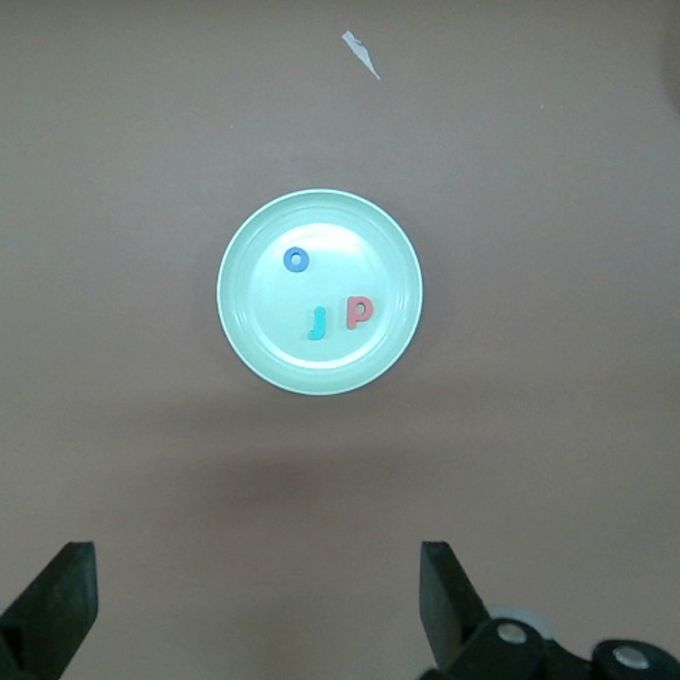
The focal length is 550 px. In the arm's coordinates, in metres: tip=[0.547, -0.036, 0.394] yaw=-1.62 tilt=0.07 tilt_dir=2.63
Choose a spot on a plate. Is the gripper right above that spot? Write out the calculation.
Plate: at (320, 279)
Where the gripper would land: (297, 348)
Gap right in the image ≈ 0.025 m
Gap up in the image ≈ 0.068 m
Image right, in the arm's axes = (cos(yaw), sin(yaw)) = (cos(-1.62), sin(-1.62)) = (-0.049, -0.999)
Image up, in the arm's axes = (-sin(yaw), cos(yaw)) = (0.999, -0.049)
Move = gap right × image right + gap up × image up = 0.025 × (-0.049, -0.999) + 0.068 × (0.999, -0.049) = (0.067, -0.028) m
Target = tip + move = (0.547, -0.036) + (0.067, -0.028) = (0.614, -0.064) m
Length of the move = √(0.067² + (-0.028)²) = 0.073 m
Lined up (within 0.02 m)? 0.073 ≥ 0.02, so no
